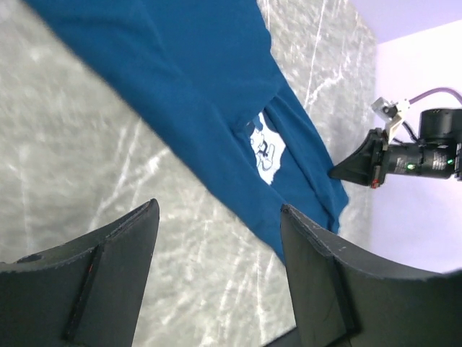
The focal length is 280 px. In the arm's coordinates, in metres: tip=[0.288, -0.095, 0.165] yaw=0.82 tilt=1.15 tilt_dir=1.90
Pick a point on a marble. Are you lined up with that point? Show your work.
Marble: pixel (82, 162)
Going straight down, the gripper lands at: (101, 200)
Error right in the image ≈ -0.019 m
Error up in the image ≈ 0.033 m
Image right, in the arm's axes = (cos(yaw), sin(yaw)) = (cos(0.82), sin(0.82)) = (0.682, 0.731)
Image up, in the arm's axes = (-sin(yaw), cos(yaw)) = (-0.731, 0.682)
Move = error right * image right + error up * image up = -0.019 * (0.682, 0.731) + 0.033 * (-0.731, 0.682) = (-0.037, 0.009) m
New position = tip + move = (0.288, -0.095) + (-0.037, 0.009) = (0.251, -0.086) m
Length of the move = sqrt((-0.037)^2 + 0.009^2) = 0.038 m
Lined up (within 0.02 m)? 0.038 >= 0.02, so no
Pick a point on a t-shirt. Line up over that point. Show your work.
T-shirt: pixel (191, 63)
Going straight down, the gripper lands at: (101, 200)
Error right in the image ≈ 0.087 m
Error up in the image ≈ 0.152 m
Image right, in the arm's axes = (cos(yaw), sin(yaw)) = (cos(0.82), sin(0.82)) = (0.682, 0.731)
Image up, in the arm's axes = (-sin(yaw), cos(yaw)) = (-0.731, 0.682)
Move = error right * image right + error up * image up = 0.087 * (0.682, 0.731) + 0.152 * (-0.731, 0.682) = (-0.052, 0.167) m
New position = tip + move = (0.288, -0.095) + (-0.052, 0.167) = (0.236, 0.072) m
Length of the move = sqrt((-0.052)^2 + 0.167^2) = 0.175 m
Already lined up (within 0.02 m)? 0.175 >= 0.02, so no
